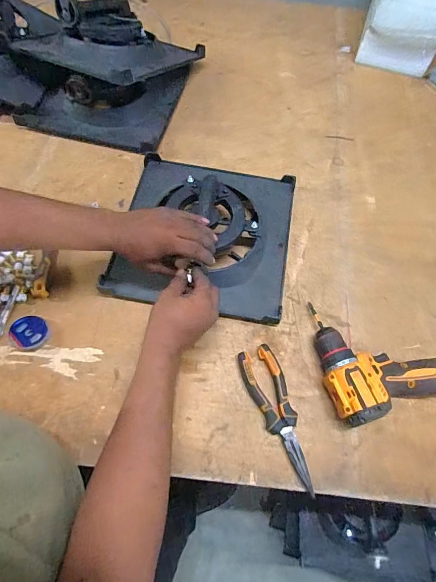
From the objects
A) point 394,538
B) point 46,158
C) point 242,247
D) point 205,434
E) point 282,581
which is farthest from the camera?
point 282,581

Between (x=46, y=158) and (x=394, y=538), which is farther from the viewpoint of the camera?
(x=394, y=538)

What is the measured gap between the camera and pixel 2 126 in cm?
71.3

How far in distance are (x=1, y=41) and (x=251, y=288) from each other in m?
0.69

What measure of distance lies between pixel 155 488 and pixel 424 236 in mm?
627

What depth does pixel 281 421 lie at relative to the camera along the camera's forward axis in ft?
1.59

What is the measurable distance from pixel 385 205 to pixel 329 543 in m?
0.76

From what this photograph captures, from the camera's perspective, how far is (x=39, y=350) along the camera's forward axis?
0.54 m

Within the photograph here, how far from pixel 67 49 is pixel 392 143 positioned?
0.70 m

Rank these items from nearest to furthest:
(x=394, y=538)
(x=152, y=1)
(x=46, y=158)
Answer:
(x=46, y=158) < (x=394, y=538) < (x=152, y=1)

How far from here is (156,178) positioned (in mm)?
672

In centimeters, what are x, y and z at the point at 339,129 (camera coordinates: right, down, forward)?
(28.0, -36.7, 74.3)

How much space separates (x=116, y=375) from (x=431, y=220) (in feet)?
2.14

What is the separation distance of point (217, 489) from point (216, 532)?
0.12m

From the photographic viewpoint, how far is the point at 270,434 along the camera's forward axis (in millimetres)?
492

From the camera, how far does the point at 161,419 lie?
0.37m

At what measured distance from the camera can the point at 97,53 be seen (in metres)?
0.64

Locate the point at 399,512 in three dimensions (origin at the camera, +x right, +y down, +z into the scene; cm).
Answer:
(41.9, 50.3, 77.7)

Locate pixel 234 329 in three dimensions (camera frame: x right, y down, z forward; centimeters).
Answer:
(3.0, 6.1, 55.7)

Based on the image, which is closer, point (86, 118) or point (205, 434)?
point (205, 434)

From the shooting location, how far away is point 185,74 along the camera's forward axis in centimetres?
72.9

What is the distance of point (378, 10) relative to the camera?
2.354ft
